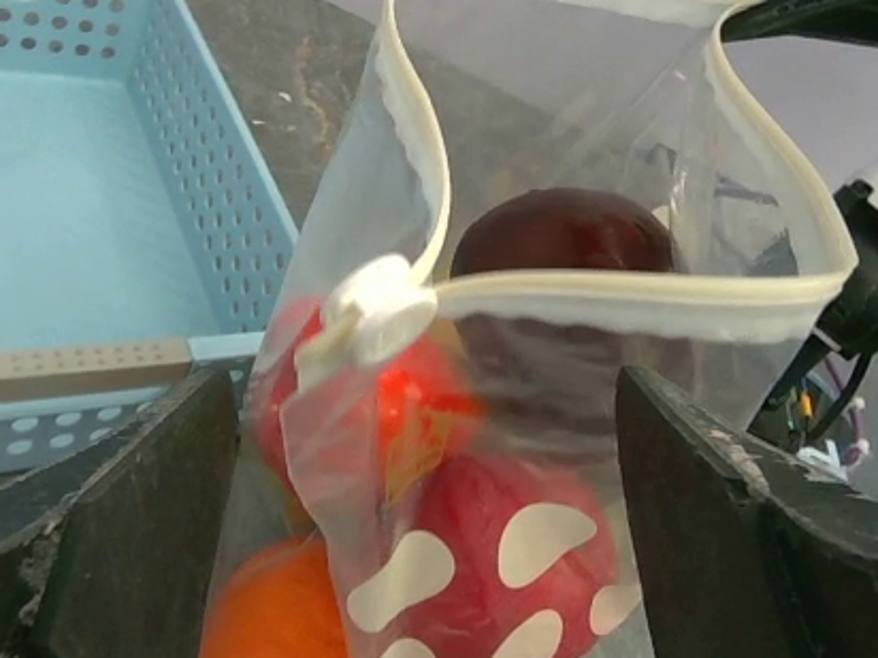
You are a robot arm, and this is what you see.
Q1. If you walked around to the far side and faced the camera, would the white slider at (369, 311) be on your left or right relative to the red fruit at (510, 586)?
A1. Right.

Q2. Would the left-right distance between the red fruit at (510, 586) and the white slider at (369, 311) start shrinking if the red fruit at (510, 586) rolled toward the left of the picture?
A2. Yes.

